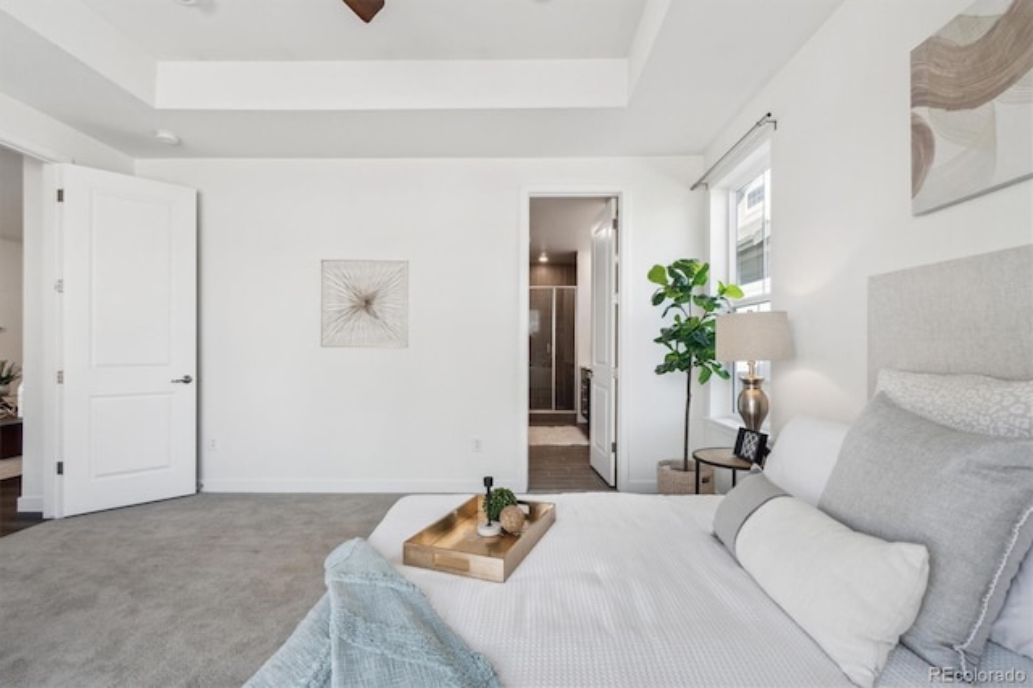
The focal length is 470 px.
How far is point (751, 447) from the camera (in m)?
2.323
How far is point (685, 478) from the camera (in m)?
2.926
